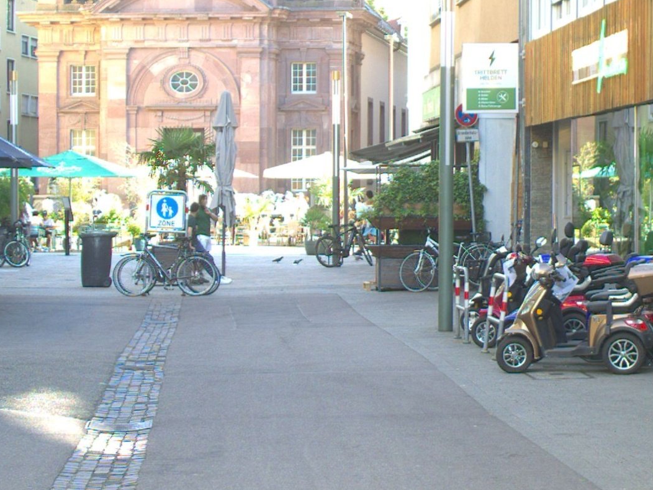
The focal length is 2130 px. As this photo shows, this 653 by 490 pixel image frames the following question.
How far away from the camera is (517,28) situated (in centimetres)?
3473

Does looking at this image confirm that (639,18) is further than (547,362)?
Yes

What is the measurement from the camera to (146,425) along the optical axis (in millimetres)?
16559

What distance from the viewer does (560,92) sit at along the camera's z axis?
29.4 metres

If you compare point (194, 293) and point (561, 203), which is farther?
point (194, 293)

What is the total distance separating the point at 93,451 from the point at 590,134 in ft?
57.0

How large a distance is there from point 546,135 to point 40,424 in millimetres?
16413

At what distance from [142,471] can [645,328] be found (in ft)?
24.2

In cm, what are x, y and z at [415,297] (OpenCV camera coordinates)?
(144, 84, 3437)

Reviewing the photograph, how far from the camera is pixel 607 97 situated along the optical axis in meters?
25.8

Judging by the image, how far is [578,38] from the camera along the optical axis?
28.1m

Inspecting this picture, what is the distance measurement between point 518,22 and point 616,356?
15.7 m

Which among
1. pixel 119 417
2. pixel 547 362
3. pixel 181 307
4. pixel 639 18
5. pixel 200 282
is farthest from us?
pixel 200 282

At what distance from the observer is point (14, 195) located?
52.5 metres

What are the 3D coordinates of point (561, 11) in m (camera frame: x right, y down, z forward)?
(3.32, -3.28, 30.05)

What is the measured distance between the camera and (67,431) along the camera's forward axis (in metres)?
15.7

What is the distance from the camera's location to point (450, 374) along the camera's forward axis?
1974cm

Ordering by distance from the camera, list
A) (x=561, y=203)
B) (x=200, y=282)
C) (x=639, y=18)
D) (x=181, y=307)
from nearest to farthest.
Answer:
(x=639, y=18), (x=561, y=203), (x=181, y=307), (x=200, y=282)

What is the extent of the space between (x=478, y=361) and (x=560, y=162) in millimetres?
10198

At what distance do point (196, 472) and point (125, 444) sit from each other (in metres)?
2.10

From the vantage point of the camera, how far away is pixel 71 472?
43.2 feet

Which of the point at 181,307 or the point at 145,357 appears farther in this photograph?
the point at 181,307

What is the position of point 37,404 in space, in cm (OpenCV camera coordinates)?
(-236, 129, 1731)
